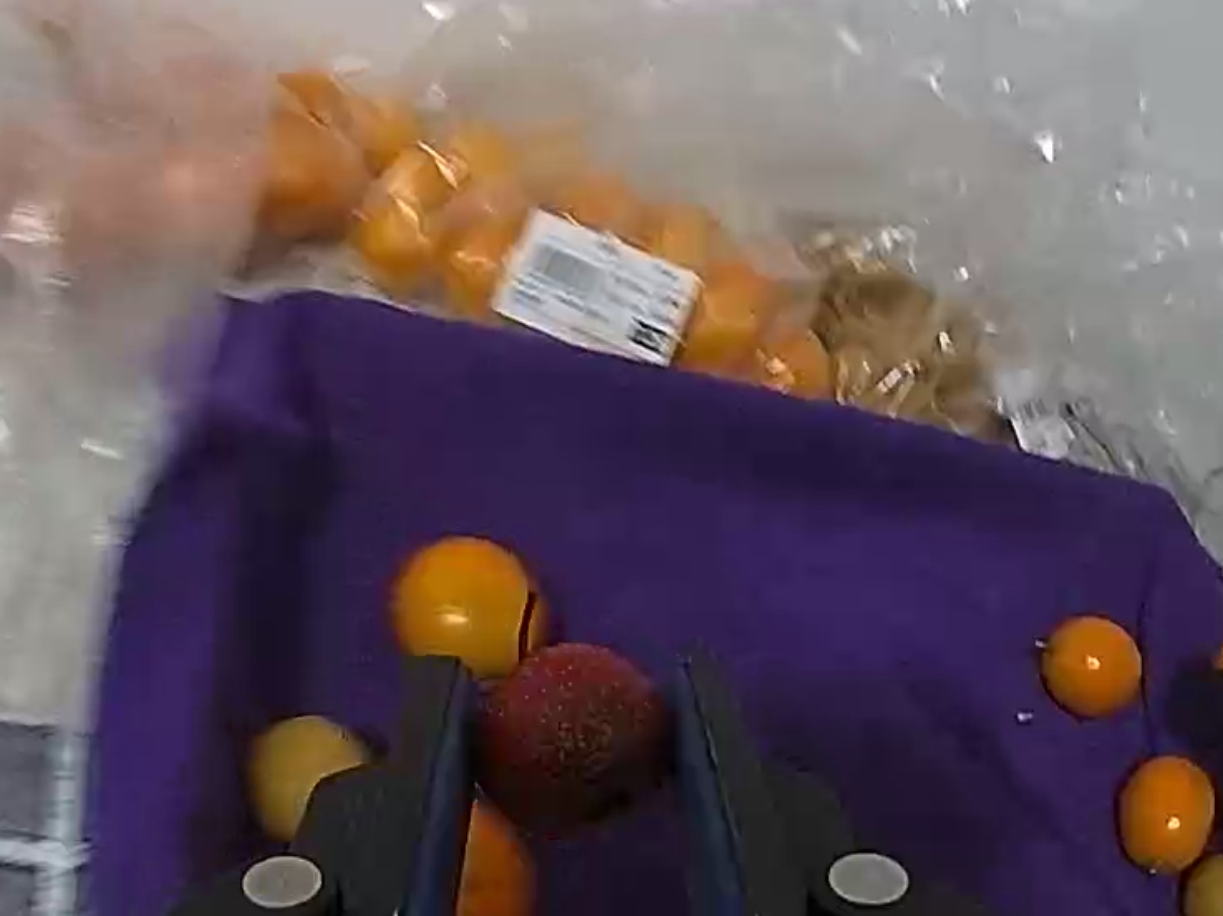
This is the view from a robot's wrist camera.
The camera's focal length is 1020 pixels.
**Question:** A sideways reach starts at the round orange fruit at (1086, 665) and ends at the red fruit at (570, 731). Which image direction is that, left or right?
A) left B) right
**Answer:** A)

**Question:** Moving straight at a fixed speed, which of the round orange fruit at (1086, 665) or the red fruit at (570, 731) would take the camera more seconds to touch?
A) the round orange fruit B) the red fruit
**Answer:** A)

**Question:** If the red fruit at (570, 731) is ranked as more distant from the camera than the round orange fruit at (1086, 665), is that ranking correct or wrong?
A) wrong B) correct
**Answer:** A)

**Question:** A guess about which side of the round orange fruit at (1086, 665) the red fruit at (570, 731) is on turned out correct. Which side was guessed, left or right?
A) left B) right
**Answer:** A)

